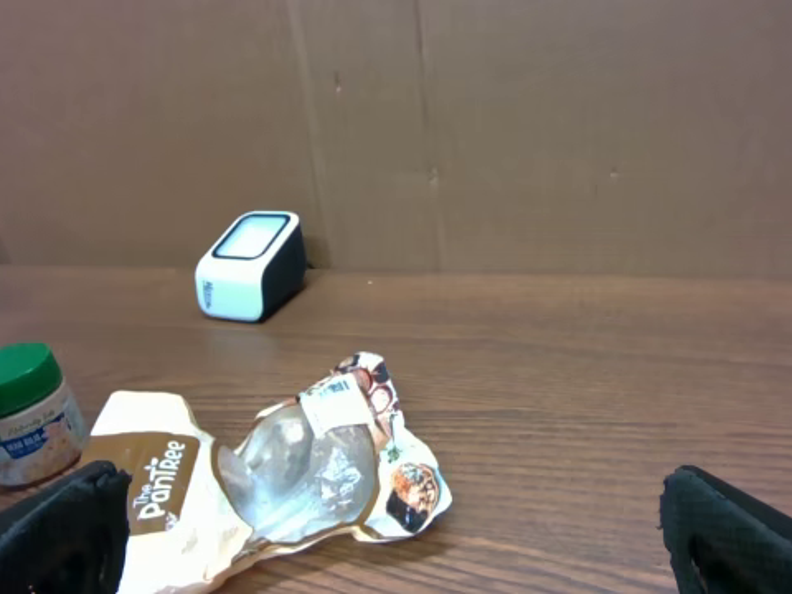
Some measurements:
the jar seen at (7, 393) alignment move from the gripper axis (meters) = left by 0.27 and down by 0.13
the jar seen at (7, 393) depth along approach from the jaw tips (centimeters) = 22
